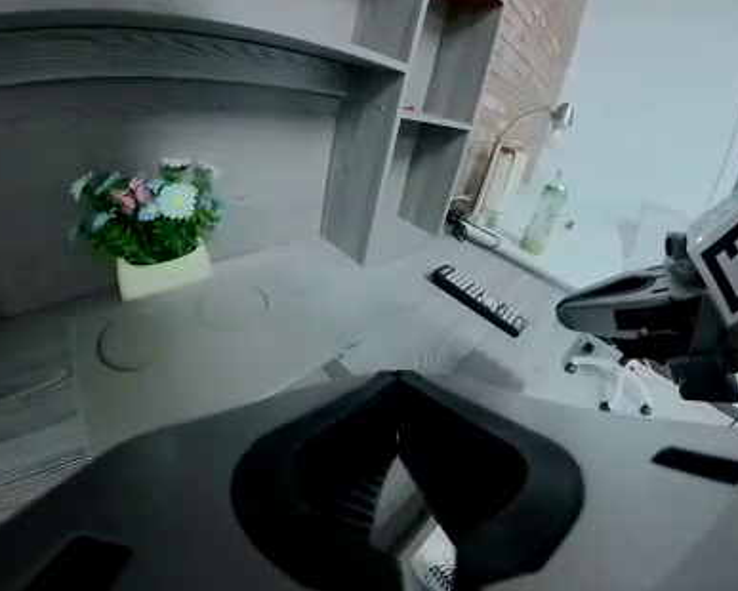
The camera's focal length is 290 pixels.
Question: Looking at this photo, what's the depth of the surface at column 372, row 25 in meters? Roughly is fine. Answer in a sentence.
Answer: I'd say 0.32 meters.

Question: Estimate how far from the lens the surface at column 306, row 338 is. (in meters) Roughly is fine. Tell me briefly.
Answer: Looks like 0.31 meters.

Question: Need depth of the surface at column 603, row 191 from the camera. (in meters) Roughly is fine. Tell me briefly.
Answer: About 1.35 meters from the camera.

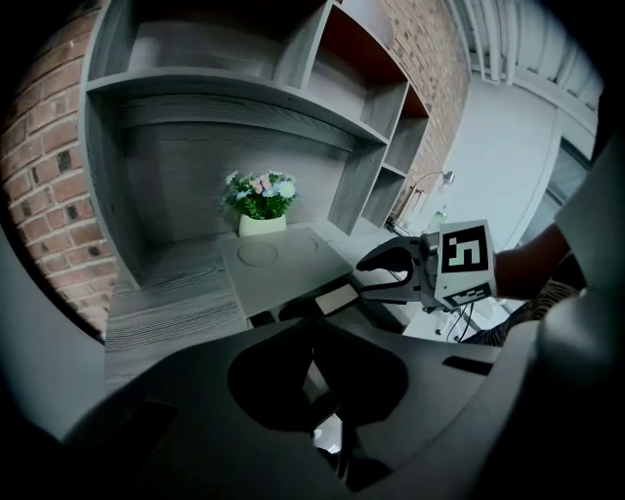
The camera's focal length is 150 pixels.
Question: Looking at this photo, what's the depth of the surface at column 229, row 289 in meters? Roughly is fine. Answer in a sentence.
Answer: I'd say 0.26 meters.

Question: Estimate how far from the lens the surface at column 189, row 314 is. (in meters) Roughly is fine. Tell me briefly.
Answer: Looks like 0.20 meters.

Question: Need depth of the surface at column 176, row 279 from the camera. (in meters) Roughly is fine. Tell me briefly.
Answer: About 0.23 meters from the camera.

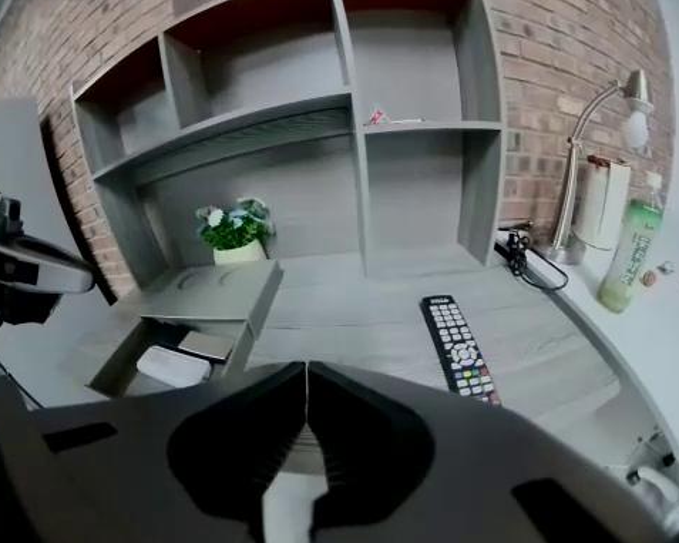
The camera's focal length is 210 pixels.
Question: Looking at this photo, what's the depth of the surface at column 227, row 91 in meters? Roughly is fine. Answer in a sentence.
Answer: I'd say 0.34 meters.

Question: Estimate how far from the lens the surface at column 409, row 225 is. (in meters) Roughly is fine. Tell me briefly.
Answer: Looks like 0.52 meters.

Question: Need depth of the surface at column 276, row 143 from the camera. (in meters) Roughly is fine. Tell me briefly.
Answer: About 0.40 meters from the camera.

